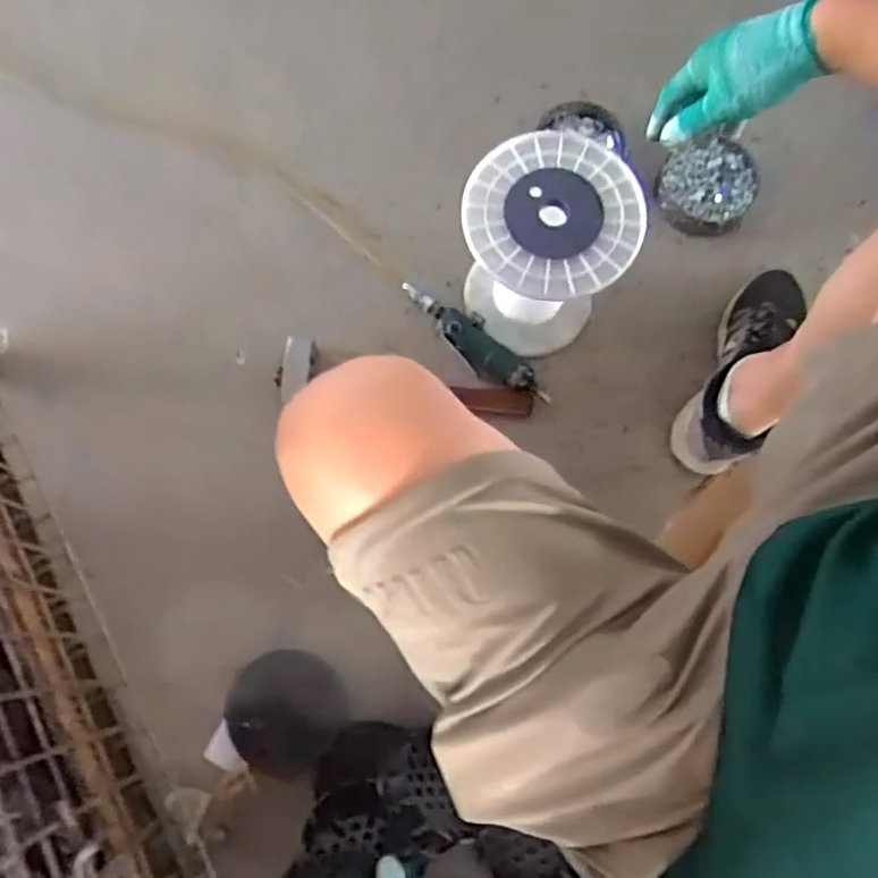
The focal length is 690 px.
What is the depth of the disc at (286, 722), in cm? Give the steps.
Opposite edges: (286, 649), (286, 779)
Actual span ≈ 15.6 cm
Apparent span = 779 - 649 = 130 px
Distance from the camera = focal length · actual span / apparent span = 690 · 15.6 / 130 = 82.8 cm
